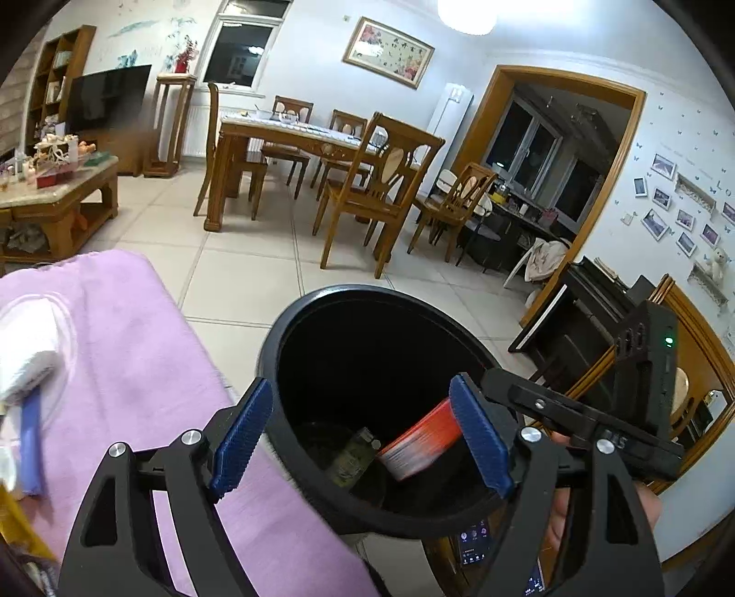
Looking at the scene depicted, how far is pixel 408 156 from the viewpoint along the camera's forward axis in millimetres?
1462

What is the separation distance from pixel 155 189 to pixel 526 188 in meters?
5.210

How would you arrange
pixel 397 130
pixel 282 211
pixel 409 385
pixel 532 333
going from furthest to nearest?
pixel 282 211 → pixel 532 333 → pixel 397 130 → pixel 409 385

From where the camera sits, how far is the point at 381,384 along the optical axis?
39.7cm

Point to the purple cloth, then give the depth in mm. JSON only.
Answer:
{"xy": [129, 368], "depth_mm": 162}

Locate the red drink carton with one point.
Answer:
[423,441]

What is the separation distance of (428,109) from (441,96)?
24.9cm

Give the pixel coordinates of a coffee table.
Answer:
[60, 198]

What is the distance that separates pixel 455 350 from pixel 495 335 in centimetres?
184.5

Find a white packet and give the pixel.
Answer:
[28,354]

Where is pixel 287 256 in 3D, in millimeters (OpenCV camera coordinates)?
(-491, -332, 1797)

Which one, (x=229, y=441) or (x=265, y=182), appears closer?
(x=229, y=441)

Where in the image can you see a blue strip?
(32, 441)

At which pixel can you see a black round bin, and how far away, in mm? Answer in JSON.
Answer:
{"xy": [294, 317], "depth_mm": 268}

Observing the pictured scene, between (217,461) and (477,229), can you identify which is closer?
(217,461)

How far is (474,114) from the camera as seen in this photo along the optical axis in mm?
2907

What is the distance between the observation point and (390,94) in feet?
8.995

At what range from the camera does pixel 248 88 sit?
7.651ft

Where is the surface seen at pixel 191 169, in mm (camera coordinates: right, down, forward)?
(-1936, -1567, 2526)

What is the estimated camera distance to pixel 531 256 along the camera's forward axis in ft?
8.051

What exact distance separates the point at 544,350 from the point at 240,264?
2.133 meters

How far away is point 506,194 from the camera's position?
9.510 feet

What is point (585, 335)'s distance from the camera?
4.678 ft
